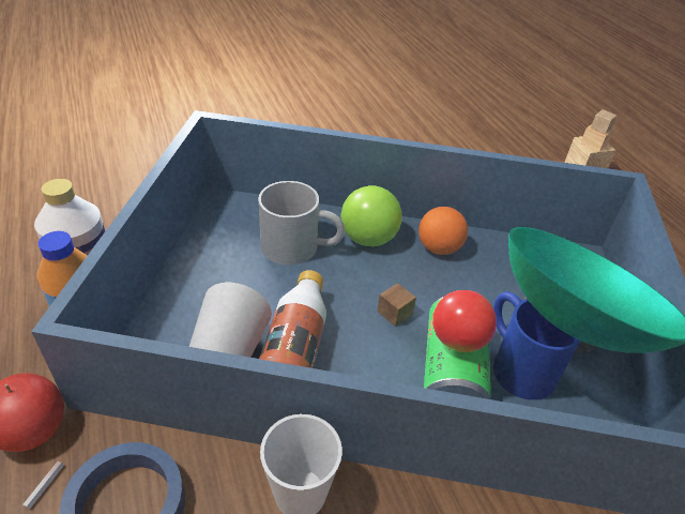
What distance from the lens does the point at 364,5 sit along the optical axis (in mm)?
1457

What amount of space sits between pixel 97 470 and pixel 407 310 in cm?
36.0

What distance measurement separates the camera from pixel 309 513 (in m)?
0.50

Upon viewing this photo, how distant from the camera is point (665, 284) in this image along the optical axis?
609 mm

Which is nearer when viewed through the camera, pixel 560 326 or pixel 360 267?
pixel 560 326

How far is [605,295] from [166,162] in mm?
524

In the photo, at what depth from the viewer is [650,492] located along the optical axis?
1.646ft

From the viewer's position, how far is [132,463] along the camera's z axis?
20.94 inches

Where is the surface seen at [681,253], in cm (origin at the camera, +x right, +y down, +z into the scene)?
(48.0, -0.5, 81.4)

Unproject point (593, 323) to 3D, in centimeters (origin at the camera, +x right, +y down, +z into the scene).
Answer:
(21.0, 5.6, 47.9)

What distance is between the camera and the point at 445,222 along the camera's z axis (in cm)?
73.3

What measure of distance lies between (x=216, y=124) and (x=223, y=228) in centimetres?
14.1

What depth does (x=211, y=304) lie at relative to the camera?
59.6 cm

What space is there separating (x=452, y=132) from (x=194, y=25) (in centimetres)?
67.4

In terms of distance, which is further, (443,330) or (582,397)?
(582,397)

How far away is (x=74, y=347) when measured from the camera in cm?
50.2

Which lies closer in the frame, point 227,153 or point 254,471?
point 254,471
